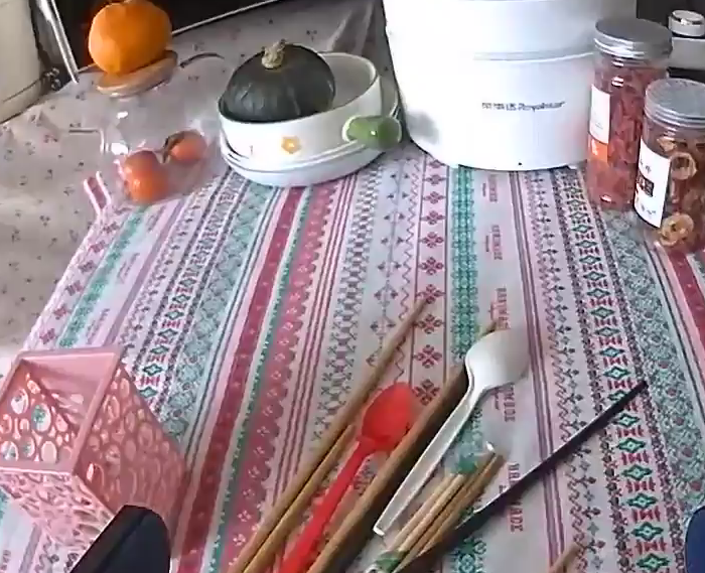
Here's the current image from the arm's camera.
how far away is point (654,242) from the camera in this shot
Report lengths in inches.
16.6 in
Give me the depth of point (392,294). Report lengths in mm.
430 mm
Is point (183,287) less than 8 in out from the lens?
No
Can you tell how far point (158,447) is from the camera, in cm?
32.2 cm
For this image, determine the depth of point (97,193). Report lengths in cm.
70.9 cm
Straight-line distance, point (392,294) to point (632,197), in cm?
20.4 cm
